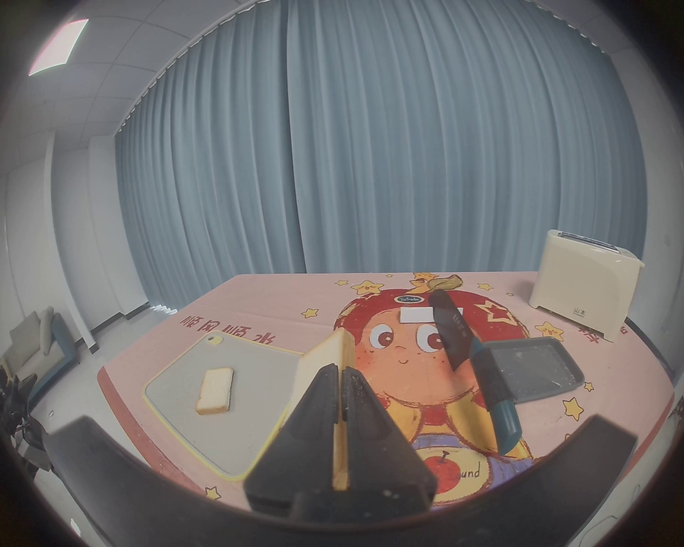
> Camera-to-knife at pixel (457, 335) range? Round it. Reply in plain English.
That's 22 cm.
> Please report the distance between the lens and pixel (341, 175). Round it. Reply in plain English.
About 93 cm.
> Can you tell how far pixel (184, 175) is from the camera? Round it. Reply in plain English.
113 cm, roughly.
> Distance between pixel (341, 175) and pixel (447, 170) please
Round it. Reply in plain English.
It comes to 56 cm.
